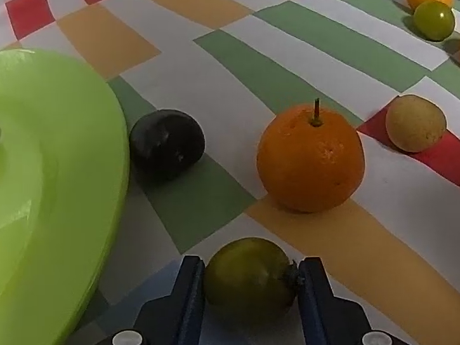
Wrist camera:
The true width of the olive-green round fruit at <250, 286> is 2.7 centimeters.
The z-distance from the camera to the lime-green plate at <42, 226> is 13.5 centimeters.
